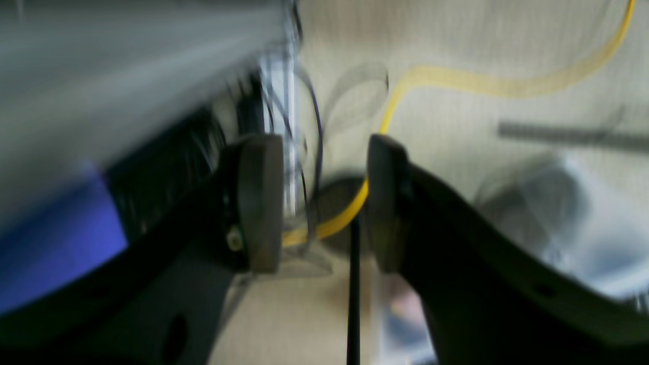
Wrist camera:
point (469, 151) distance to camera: 0.664 m.
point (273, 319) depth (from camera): 0.989 m.
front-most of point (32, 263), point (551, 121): Point (32, 263).
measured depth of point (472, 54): 0.575 m.
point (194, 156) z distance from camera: 0.640 m.
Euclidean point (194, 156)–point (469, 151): 0.549 m.
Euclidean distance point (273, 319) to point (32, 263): 0.952 m.
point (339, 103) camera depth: 0.639 m.
